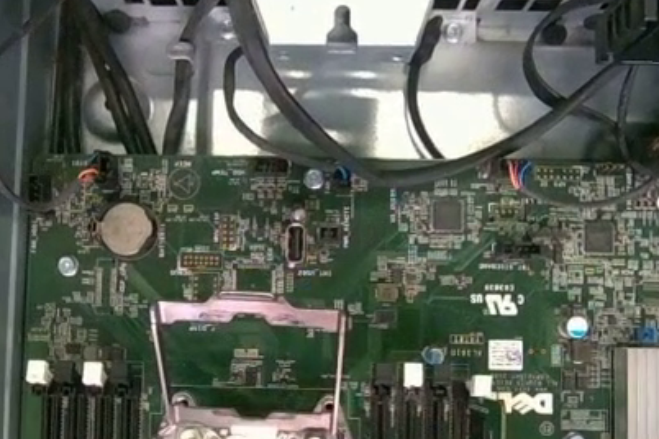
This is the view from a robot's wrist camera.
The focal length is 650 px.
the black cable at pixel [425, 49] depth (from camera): 25.6 centimeters
